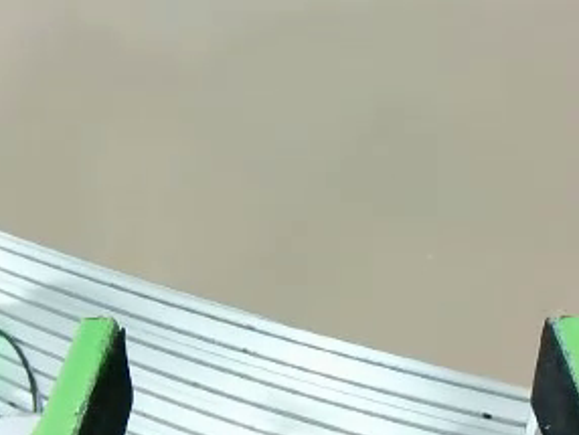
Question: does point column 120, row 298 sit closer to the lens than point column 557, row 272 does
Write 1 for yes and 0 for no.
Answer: 0

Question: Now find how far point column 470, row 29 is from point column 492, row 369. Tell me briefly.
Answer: Around 14.5 inches, point to point.

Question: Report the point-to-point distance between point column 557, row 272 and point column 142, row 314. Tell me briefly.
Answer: Just about 20.9 inches.

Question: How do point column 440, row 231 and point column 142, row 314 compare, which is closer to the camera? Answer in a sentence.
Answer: Point column 440, row 231 is in front.

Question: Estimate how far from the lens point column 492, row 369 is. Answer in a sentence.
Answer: It's 27.7 inches away.

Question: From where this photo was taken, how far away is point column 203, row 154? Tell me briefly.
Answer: 32.5 inches, roughly.

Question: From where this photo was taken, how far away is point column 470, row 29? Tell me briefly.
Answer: 30.6 inches from the camera.

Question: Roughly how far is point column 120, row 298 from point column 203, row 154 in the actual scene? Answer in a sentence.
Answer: That's roughly 10.4 inches.

